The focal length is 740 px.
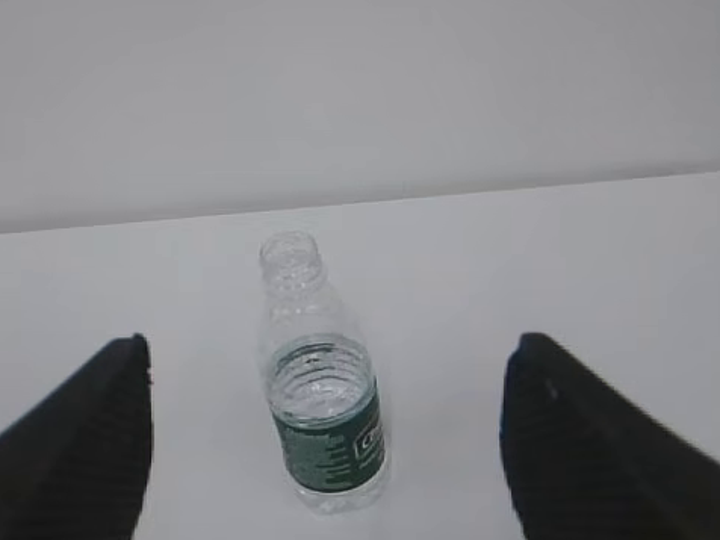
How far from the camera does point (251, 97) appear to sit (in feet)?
2.013

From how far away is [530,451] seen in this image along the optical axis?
10.8 cm

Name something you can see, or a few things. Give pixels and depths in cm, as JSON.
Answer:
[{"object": "bottle", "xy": [319, 384], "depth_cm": 37.6}]

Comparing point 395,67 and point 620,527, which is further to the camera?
point 395,67

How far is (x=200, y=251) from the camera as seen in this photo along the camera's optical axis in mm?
635

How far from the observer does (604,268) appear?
565mm

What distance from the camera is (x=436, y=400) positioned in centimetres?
49.2

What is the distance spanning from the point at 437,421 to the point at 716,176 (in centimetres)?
33.8

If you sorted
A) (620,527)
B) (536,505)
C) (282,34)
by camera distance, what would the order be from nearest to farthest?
(620,527) → (536,505) → (282,34)

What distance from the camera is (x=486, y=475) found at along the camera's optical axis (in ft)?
1.467

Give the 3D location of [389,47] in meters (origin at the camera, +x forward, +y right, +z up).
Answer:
(0.585, 0.024, 0.179)

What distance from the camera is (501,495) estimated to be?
1.430ft

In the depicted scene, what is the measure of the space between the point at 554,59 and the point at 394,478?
353 millimetres

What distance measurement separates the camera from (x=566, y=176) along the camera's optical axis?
676 mm

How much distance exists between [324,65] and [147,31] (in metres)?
0.143

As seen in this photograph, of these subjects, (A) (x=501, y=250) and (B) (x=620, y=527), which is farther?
(A) (x=501, y=250)

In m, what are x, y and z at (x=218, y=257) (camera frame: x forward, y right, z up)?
(0.625, -0.120, 0.010)

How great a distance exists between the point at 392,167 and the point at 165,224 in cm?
21.3
